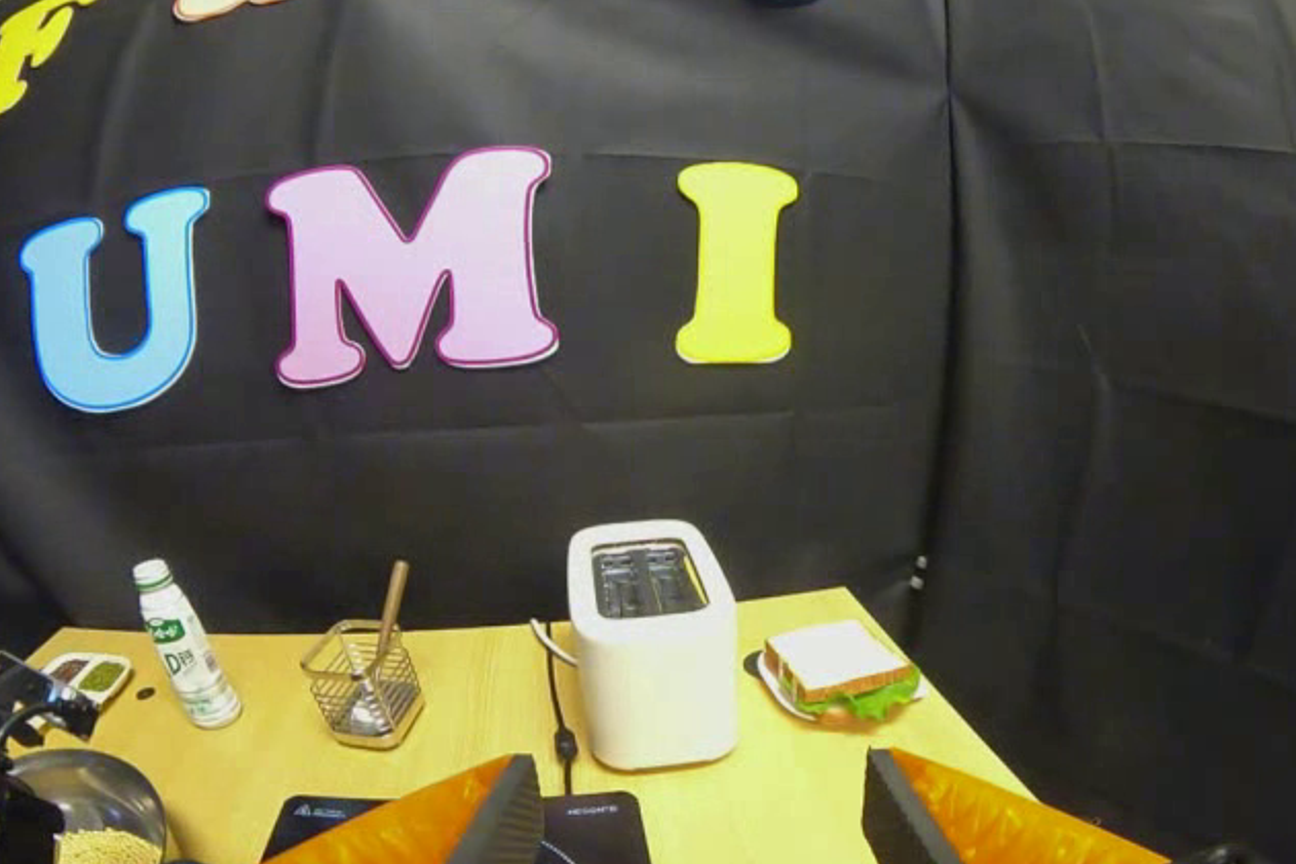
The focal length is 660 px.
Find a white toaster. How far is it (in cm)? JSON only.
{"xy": [645, 575], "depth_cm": 54.9}
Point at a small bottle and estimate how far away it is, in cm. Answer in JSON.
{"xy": [179, 637], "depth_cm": 47.1}
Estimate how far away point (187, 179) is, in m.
0.61
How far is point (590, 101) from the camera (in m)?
0.77
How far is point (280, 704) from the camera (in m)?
0.56
